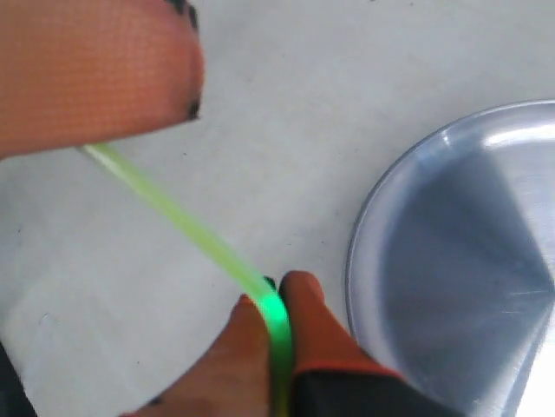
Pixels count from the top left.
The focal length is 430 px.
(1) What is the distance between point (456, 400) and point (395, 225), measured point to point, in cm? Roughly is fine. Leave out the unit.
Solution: 11
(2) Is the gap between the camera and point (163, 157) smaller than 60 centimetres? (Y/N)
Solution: Y
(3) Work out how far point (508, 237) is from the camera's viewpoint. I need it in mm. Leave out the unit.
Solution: 281
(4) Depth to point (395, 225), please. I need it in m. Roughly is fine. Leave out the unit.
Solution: 0.30
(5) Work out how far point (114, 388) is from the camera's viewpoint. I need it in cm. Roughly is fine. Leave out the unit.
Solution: 34
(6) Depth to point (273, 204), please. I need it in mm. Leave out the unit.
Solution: 348
